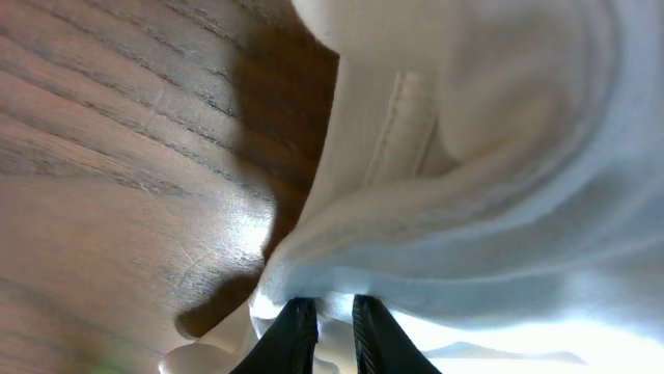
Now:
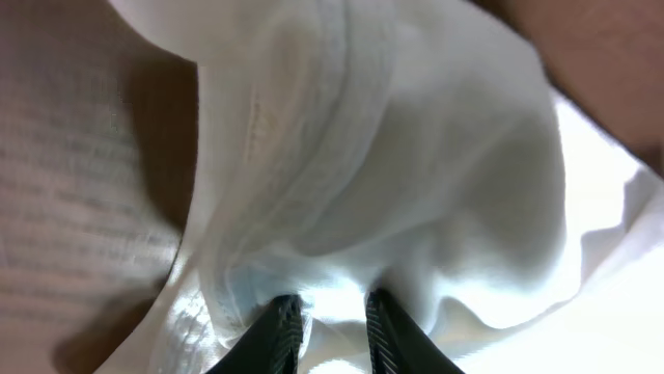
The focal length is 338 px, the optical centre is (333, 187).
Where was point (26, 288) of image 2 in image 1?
[225, 167]
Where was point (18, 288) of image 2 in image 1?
[218, 165]
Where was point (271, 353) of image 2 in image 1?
on the gripper
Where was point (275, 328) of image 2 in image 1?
on the gripper
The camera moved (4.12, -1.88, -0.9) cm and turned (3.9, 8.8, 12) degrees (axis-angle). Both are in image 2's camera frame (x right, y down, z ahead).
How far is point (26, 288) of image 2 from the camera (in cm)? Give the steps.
Same point in image 1: (225, 167)
Lens distortion: small
Corrected for the turn = (225, 167) rotated by (-3.9, -8.8, -12) degrees = (165, 219)
Shift in x = 165 − 26 = 139 px
Pixels from centre = 165 − 333 = -168 px
Depth = (focal length × move right − pixels from centre × move ahead) / shift = (338 × 4.12 − (-168) × (-0.9)) / 139 = (1392.56 − 151.2) / 139 = 1241.36 / 139 = 8.9 cm
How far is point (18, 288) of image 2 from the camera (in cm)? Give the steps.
Same point in image 1: (218, 165)
Lens distortion: small
Corrected for the turn = (218, 165) rotated by (-3.9, -8.8, -12) degrees = (157, 219)
Shift in x = 157 − 18 = 139 px
Pixels from centre = 157 − 333 = -176 px
Depth = (focal length × move right − pixels from centre × move ahead) / shift = (338 × 4.12 − (-176) × (-0.9)) / 139 = (1392.56 − 158.4) / 139 = 1234.16 / 139 = 8.9 cm
